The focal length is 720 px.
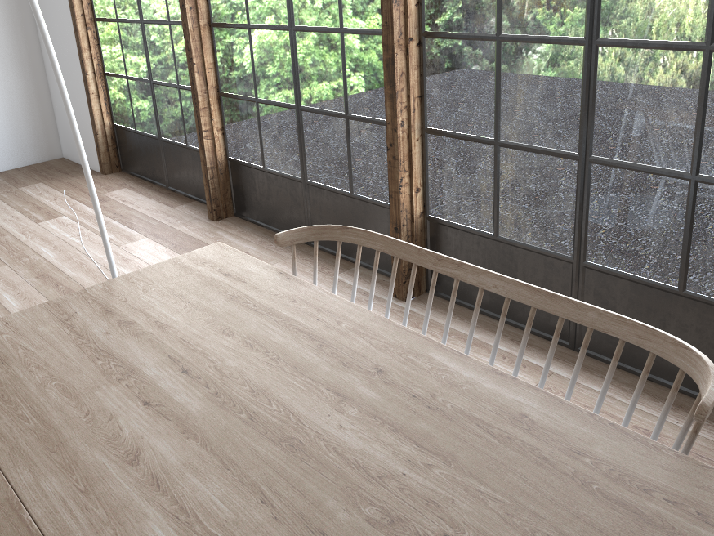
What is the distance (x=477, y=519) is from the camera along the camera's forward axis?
1233 millimetres

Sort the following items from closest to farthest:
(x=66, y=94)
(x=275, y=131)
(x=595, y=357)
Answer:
(x=66, y=94) < (x=595, y=357) < (x=275, y=131)

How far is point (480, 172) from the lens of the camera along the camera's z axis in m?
3.16

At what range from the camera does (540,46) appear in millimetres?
2736

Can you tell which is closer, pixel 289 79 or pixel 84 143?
pixel 289 79

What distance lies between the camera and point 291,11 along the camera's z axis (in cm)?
375

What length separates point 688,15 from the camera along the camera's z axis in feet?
7.58

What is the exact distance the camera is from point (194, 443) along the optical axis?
4.76ft

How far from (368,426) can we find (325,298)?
1.92 ft

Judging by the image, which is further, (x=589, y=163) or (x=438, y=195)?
(x=438, y=195)

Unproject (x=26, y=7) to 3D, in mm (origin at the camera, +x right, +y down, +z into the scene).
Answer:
(-2910, -2283, 6094)

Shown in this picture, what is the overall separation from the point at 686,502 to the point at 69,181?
563 centimetres

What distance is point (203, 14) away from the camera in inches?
170

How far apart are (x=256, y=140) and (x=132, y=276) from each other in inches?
92.0

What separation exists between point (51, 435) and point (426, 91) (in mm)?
2288

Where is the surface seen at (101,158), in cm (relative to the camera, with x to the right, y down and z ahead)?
(-216, -93, 598)

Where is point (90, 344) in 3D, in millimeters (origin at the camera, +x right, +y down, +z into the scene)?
(-682, 195, 1838)

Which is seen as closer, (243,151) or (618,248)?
(618,248)

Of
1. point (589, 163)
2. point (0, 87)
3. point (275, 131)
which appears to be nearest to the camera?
point (589, 163)

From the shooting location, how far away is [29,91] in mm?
6313

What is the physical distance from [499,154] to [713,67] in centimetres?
92

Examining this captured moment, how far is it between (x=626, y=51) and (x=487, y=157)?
762 mm

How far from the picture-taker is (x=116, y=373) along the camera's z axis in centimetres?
170
